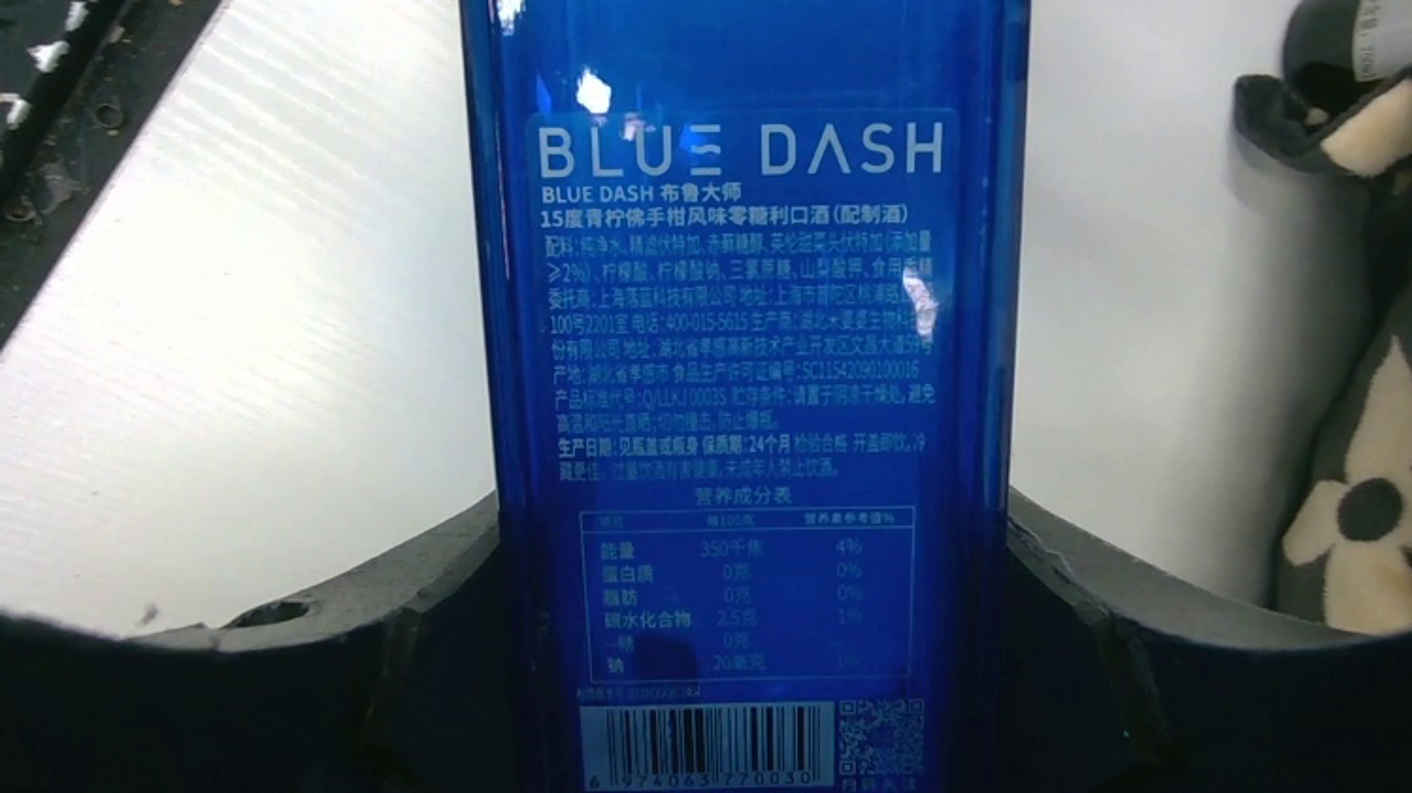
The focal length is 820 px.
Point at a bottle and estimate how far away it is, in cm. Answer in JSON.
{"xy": [745, 72], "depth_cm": 8.5}
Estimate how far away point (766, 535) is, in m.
0.093
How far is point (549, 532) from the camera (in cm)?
9.4
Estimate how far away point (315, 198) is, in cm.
24.3
